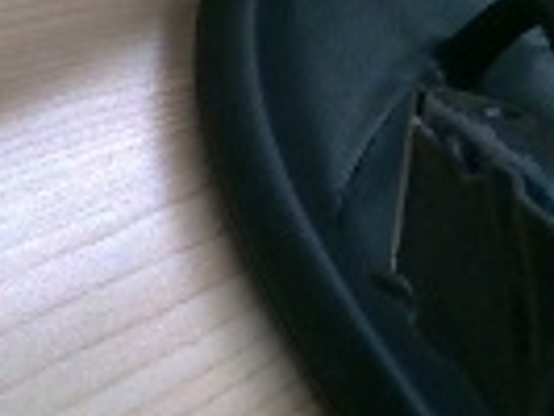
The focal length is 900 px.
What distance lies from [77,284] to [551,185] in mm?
106

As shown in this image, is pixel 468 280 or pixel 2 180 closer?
pixel 468 280

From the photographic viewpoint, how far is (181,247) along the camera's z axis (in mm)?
185

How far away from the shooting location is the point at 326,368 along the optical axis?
0.177 meters

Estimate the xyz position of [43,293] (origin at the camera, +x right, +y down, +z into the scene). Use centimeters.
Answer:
(-4.4, 1.6, 16.8)

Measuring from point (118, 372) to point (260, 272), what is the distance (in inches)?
1.35

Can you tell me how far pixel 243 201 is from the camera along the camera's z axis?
0.598ft

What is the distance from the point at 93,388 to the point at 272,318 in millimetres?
42

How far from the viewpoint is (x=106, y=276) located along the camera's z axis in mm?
175

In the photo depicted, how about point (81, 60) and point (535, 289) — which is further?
point (81, 60)

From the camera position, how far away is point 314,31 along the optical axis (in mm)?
198

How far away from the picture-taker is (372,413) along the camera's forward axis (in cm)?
17.5

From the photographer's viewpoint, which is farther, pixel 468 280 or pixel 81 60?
pixel 81 60

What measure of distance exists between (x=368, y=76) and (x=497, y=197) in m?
0.113

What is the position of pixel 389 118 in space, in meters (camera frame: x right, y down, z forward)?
(0.023, -0.020, 0.203)

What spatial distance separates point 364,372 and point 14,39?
9.6 centimetres

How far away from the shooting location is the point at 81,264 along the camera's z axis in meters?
0.173

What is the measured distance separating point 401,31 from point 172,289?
0.081 m

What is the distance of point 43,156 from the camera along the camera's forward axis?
0.177 metres

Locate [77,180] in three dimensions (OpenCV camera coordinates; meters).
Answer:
(-0.040, -0.005, 0.179)

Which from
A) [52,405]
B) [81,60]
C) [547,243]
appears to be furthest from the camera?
[81,60]

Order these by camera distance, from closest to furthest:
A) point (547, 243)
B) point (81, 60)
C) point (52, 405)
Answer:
1. point (547, 243)
2. point (52, 405)
3. point (81, 60)

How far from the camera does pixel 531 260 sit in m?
0.089
